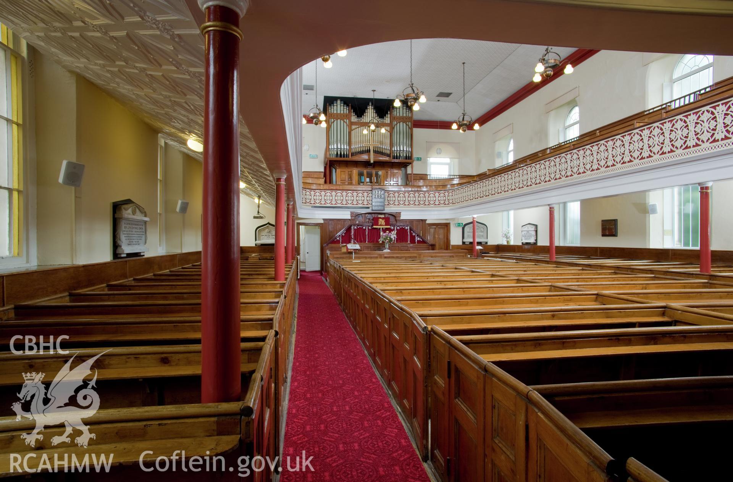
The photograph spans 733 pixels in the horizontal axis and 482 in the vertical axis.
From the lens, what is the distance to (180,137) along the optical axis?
6.32 metres

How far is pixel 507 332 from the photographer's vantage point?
270 centimetres

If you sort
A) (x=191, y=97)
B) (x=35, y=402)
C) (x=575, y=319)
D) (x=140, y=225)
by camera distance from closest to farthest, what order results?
1. (x=35, y=402)
2. (x=575, y=319)
3. (x=191, y=97)
4. (x=140, y=225)

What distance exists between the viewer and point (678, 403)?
1.36 meters

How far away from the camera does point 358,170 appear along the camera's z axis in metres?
15.7

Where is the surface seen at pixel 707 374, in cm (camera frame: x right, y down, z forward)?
(220, 86, 220)

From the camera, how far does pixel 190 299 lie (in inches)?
133

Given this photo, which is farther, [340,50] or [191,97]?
[191,97]

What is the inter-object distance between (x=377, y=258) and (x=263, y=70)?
30.3 feet

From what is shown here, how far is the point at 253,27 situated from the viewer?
5.57 ft

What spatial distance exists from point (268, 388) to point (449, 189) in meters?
13.0

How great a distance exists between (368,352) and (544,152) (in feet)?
26.2

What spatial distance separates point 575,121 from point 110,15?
1316cm

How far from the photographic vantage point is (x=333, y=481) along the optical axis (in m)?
2.09

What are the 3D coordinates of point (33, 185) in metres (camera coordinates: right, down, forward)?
(-3.58, -0.60, 3.68)

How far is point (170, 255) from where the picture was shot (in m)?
6.71

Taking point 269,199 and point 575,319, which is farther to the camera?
point 269,199

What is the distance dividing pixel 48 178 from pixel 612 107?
41.4 feet

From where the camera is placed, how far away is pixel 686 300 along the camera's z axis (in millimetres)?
3826

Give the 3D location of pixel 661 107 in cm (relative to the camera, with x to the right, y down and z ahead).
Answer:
(557, -253, 646)

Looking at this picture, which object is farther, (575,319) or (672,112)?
(672,112)

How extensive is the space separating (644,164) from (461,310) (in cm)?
598

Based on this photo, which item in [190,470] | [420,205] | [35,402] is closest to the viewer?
[190,470]
